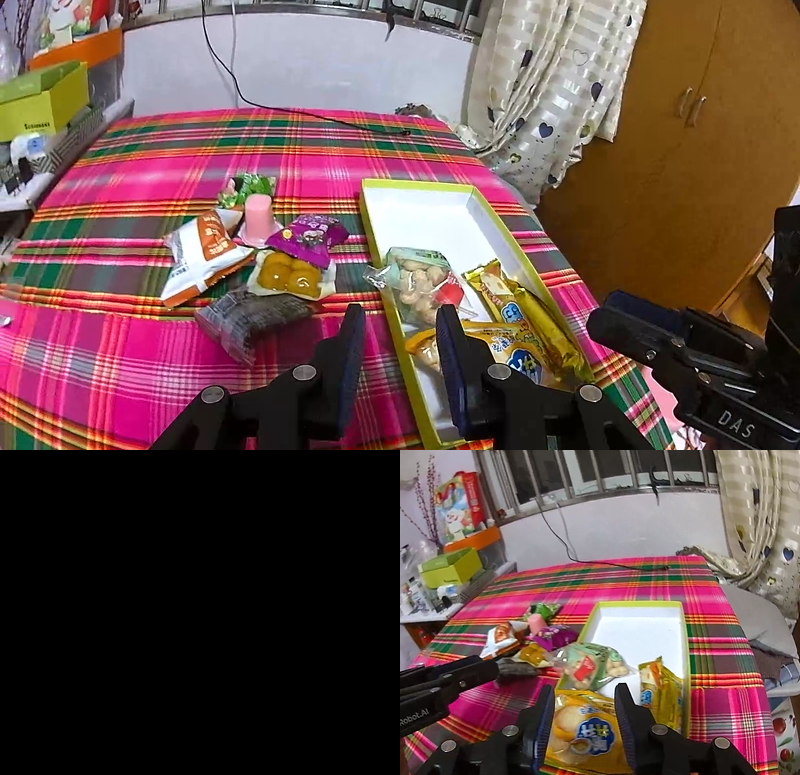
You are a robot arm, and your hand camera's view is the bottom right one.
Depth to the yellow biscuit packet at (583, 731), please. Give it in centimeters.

16.5 cm or so.

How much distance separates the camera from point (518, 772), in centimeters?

5.7 cm from the camera.

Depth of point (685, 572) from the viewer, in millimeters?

Approximately 518 mm.

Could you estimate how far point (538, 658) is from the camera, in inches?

Depth: 12.1 in.

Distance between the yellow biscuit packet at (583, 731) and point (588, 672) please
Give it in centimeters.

Just about 7.0 cm.

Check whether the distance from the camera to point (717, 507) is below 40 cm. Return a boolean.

False

